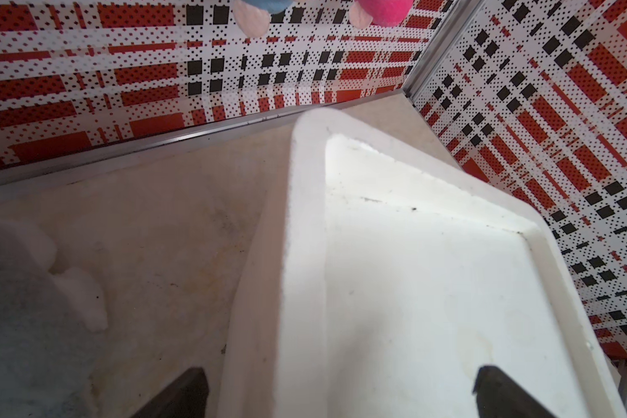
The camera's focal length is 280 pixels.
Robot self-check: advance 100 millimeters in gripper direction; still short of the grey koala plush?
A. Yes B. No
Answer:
B
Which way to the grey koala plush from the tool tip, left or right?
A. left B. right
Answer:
A
